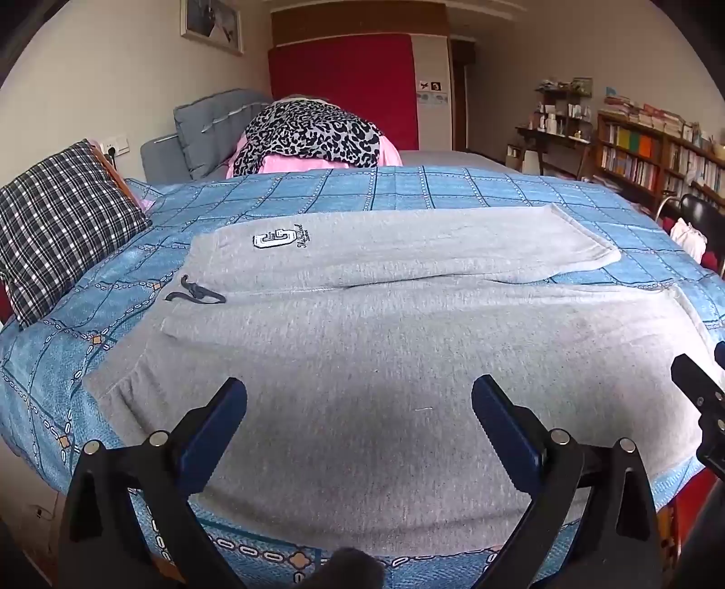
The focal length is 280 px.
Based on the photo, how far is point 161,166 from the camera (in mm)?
955

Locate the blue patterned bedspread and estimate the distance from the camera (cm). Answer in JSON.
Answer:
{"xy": [408, 190], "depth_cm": 60.4}

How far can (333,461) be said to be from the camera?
142 mm

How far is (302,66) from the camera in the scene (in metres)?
2.470

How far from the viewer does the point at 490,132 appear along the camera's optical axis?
11.567 feet

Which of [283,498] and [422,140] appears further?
[422,140]

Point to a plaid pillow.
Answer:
[64, 217]

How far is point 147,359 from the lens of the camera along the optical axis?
0.192 m

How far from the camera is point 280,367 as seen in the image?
0.193m

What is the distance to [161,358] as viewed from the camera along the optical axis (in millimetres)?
194

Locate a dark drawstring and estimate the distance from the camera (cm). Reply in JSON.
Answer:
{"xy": [195, 292], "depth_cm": 27.5}

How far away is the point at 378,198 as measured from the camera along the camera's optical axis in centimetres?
57.4

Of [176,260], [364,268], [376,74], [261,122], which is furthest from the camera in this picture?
[376,74]

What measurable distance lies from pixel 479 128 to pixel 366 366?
5.200 m

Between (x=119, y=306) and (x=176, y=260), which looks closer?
(x=119, y=306)

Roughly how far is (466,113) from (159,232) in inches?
227.78

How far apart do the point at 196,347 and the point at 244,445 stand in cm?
9.8

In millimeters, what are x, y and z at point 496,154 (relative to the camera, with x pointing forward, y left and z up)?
(3507, -2119, 2237)

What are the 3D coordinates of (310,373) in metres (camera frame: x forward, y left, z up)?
(0.191, 0.034, -0.051)

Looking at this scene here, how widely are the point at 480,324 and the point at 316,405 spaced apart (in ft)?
0.486
